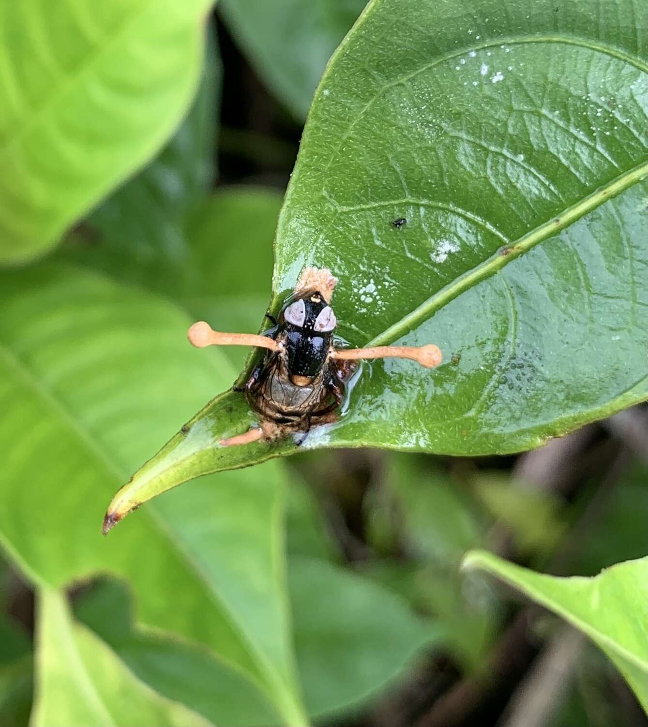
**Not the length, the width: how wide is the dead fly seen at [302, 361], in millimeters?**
8 mm.

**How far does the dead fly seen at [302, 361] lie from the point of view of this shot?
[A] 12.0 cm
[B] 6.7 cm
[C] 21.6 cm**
[B]

